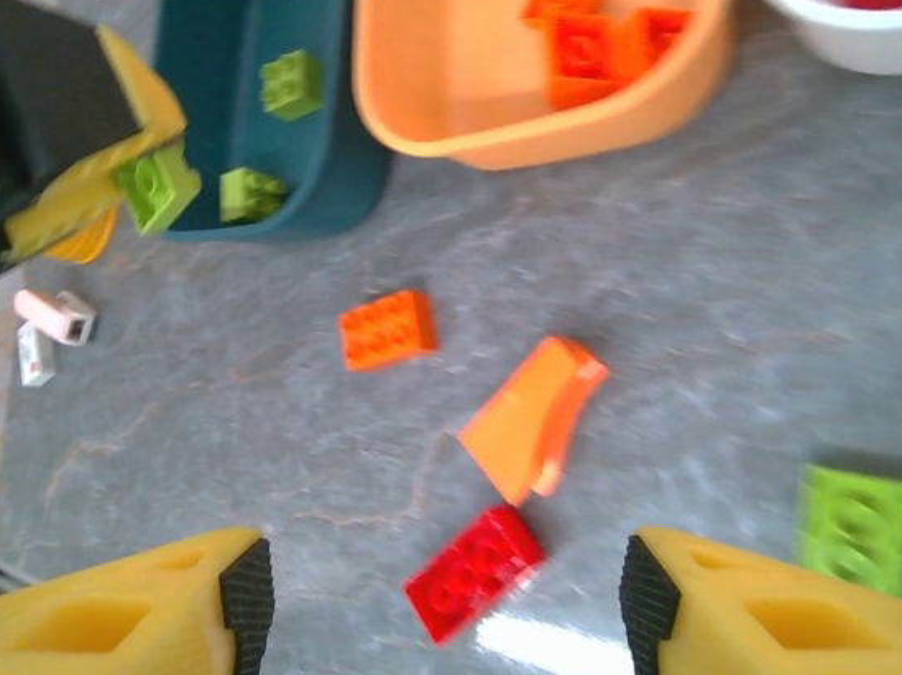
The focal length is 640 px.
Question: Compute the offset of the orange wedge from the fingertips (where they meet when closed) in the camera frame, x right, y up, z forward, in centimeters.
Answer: [3.7, -0.7, 17.4]

